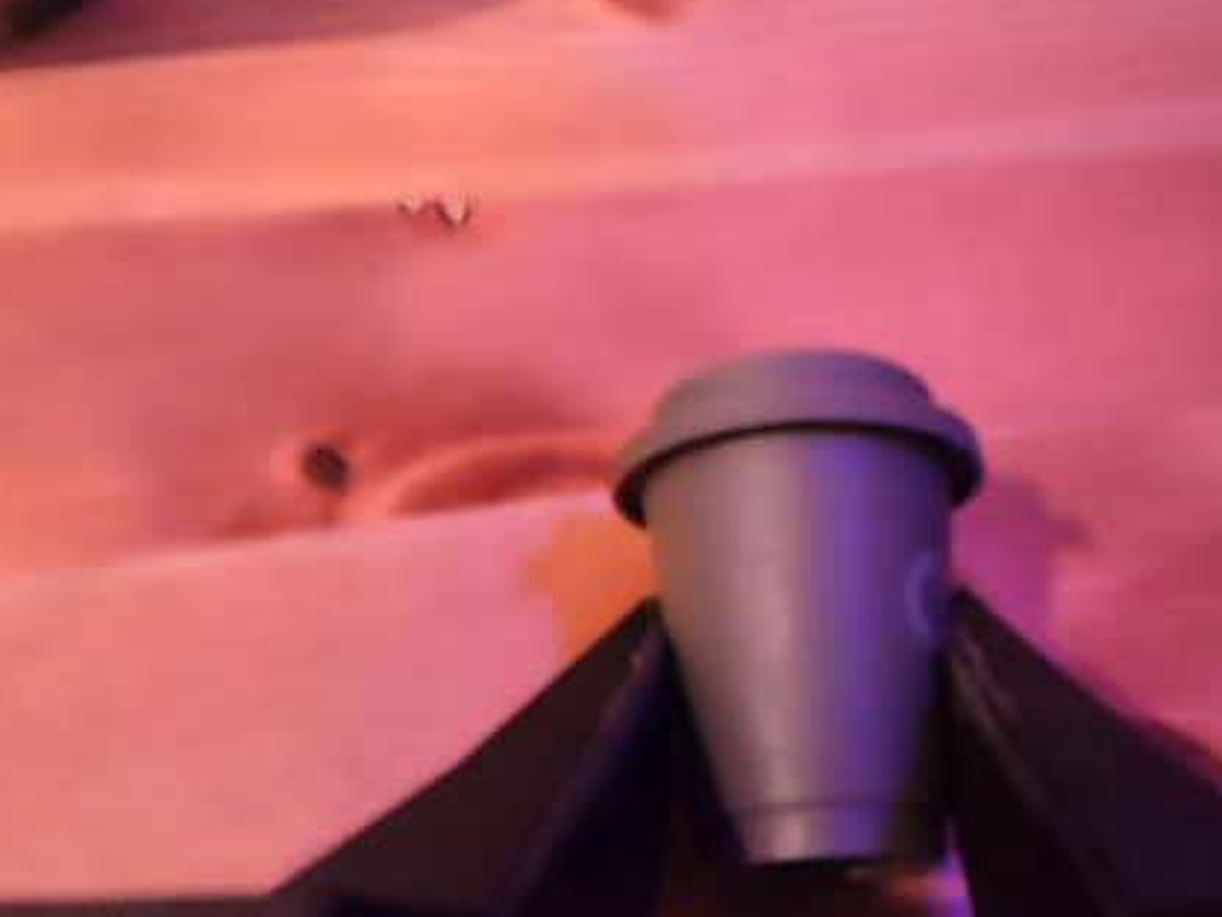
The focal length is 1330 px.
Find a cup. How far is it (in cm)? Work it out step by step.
Pixel: (794, 480)
Edges: (757, 861), (813, 349)
Size in pixels = √((813 − 757)² + (861 − 349)²) = 515 px
True size ≈ 4.2 cm
Distance from the camera = focal length × true size ÷ size in pixels = 1330 × 4.2 ÷ 515 = 10.8 cm
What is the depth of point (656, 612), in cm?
12.6
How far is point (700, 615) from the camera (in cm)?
11.2
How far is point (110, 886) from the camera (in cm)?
11.6
